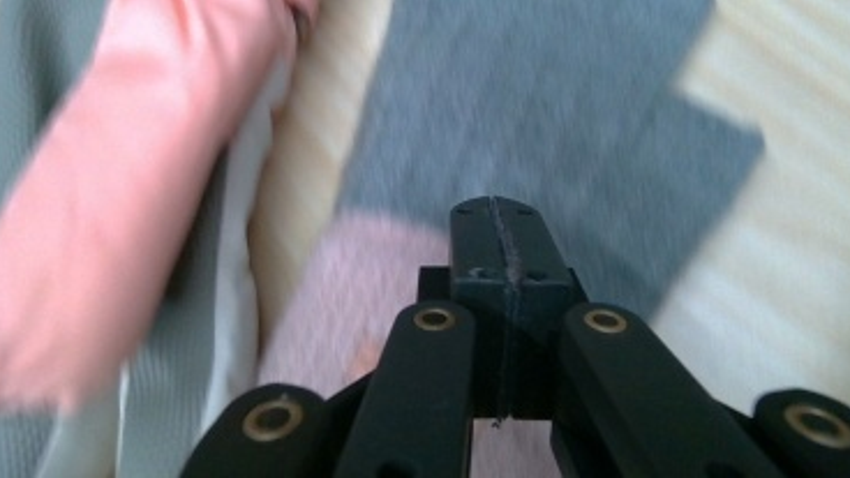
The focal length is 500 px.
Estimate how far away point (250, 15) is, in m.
0.123
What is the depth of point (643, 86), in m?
0.147
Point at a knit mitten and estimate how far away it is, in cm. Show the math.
Location: (553, 98)
Endpoints: (356, 139), (690, 256)
Apparent size = sqrt((690 - 356)^2 + (256 - 139)^2) = 354 px
Actual size ≈ 9.8 cm
Depth = focal length * actual size / apparent size = 500 * 9.8 / 354 = 13.8 cm
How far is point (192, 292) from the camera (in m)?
0.112
